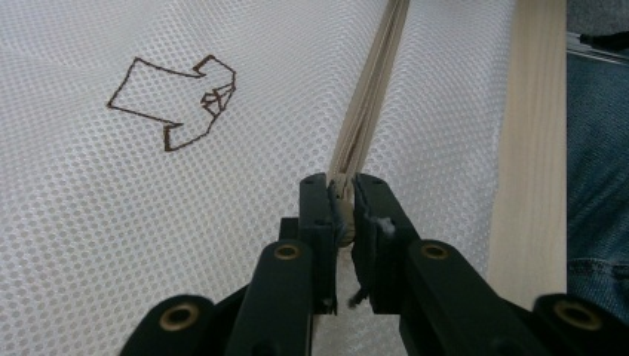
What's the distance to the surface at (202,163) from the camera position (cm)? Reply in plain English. The surface at (202,163) sits 16.3 centimeters from the camera.
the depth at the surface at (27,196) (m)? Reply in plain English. The camera is separated from the surface at (27,196) by 0.149 meters.
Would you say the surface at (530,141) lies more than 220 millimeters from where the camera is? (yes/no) No.
